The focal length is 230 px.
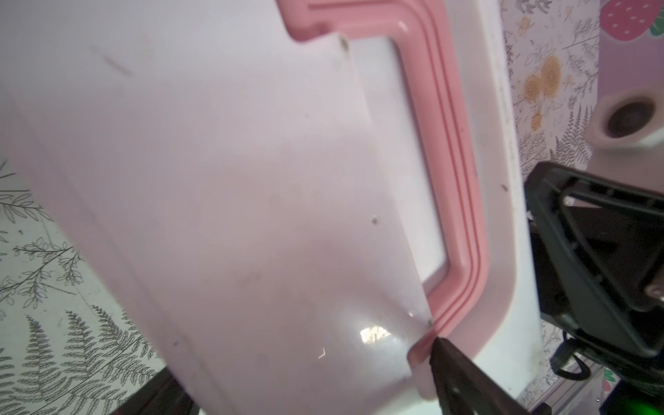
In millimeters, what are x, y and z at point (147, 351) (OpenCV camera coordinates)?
(-126, 91, 166)

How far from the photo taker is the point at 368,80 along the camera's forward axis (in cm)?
7.4

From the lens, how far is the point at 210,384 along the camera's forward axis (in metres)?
0.07

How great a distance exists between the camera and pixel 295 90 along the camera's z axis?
0.06 metres

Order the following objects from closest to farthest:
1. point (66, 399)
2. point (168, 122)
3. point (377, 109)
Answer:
1. point (168, 122)
2. point (377, 109)
3. point (66, 399)

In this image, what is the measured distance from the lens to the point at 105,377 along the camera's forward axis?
0.521ft

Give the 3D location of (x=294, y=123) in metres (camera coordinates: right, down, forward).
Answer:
(-0.008, -0.023, 0.062)

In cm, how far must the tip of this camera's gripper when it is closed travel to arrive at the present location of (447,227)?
7.1

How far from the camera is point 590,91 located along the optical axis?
0.33m

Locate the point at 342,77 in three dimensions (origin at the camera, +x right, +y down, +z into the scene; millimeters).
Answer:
(5, -36, 65)

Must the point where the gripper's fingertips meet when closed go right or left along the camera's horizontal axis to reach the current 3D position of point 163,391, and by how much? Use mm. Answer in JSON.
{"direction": "left", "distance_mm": 45}

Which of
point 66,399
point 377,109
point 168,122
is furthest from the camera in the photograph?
point 66,399

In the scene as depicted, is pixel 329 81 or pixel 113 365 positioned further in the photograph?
pixel 113 365

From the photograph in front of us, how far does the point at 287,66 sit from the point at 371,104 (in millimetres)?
30

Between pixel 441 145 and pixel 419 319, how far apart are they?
65 mm

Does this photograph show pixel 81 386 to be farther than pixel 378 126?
Yes

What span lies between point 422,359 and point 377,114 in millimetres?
93

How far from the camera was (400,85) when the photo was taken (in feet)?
0.26

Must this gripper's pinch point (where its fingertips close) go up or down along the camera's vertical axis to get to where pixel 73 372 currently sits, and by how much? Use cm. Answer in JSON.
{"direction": "down", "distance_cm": 4.6}

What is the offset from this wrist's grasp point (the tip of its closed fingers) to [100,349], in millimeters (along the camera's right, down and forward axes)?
(-150, 33, 62)

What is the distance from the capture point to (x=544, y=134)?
306mm

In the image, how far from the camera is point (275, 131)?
0.199 ft

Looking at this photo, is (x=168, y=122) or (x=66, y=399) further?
(x=66, y=399)

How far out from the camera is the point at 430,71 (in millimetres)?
75

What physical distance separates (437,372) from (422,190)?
65 mm

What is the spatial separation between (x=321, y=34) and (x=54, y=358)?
0.23 metres

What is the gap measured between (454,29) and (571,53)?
0.39 m
